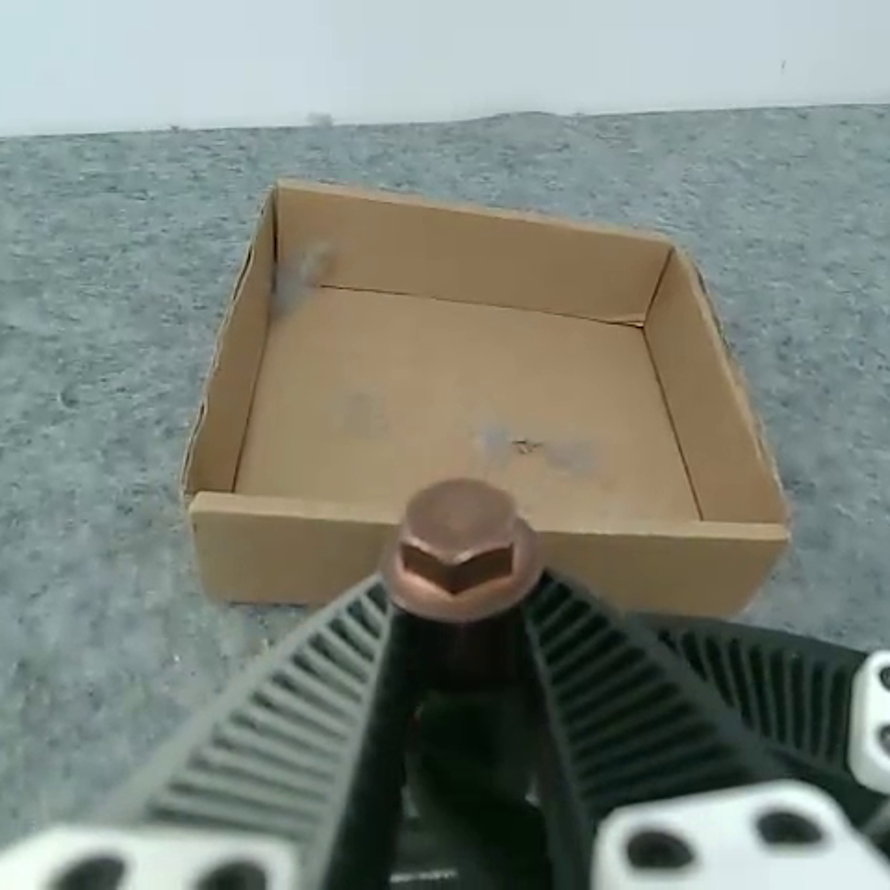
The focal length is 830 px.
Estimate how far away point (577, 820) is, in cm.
7.6
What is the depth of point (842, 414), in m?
0.40
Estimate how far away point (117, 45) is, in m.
0.43
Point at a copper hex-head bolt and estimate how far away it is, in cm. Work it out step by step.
Pixel: (462, 560)
Opposite edges: (402, 527), (534, 585)
Size in the image = √((534 − 402)² + (585 − 527)²) = 144 px
Real size ≈ 2.0 cm
Depth = focal length × real size ÷ size in the image = 830 × 2.0 ÷ 144 = 11.5 cm
